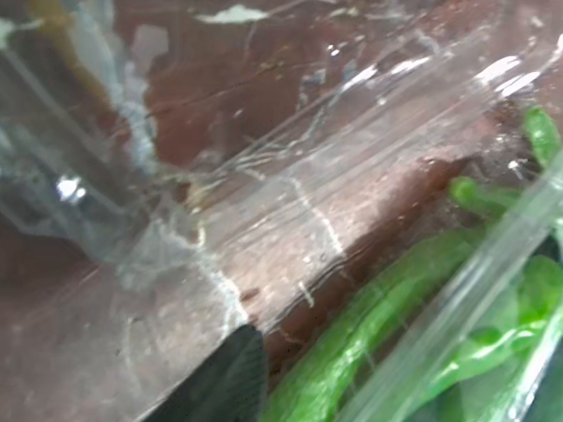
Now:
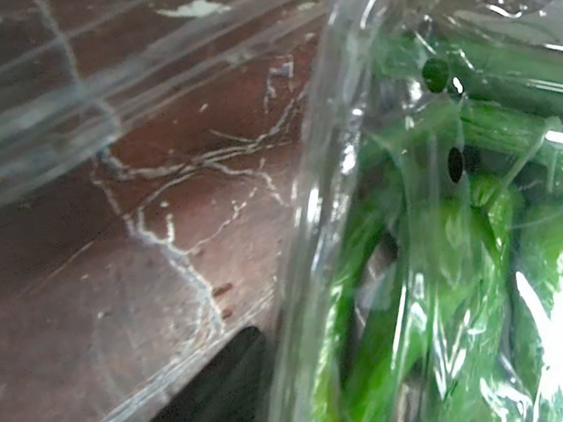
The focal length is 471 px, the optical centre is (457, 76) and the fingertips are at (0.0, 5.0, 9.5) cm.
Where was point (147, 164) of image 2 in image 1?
[182, 168]
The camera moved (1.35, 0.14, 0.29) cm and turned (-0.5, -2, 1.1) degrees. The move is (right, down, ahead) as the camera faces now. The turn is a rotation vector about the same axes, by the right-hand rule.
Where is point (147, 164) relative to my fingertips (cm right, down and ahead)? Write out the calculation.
Match in image 1: (182, 168)
Lens distortion: small
Corrected for the turn = (182, 168) rotated by (0.5, 2, -1.1) degrees = (206, 167)
Shift in x = 206 - 147 = 59 px
Pixels from centre = 206 - 457 = -251 px
Depth = (focal length · move right - pixels from centre · move ahead) / shift = (471 · 1.35 - (-251) · 0.29) / 59 = (635.85 - (-72.79)) / 59 = 708.64 / 59 = 12.0 cm
Right of the camera = (x - centre x) · depth / focal length = (147 - 457) · 12.0 / 471 = -7.9 cm
Down from the camera = (y - centre y) · depth / focal length = (164 - 76) · 12.0 / 471 = 2.2 cm
Offset = (right, down, depth) - fingertips = (-7.9, 2.2, 12.0) - (0.0, 5.0, 9.5) = (-7.9, -2.8, 2.5) cm
Between the fingers? no
